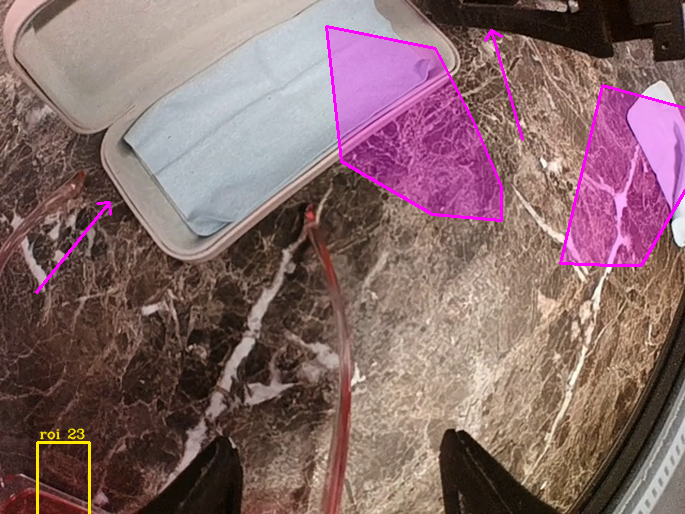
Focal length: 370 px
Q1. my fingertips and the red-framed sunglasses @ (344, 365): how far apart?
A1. 0.054 meters.

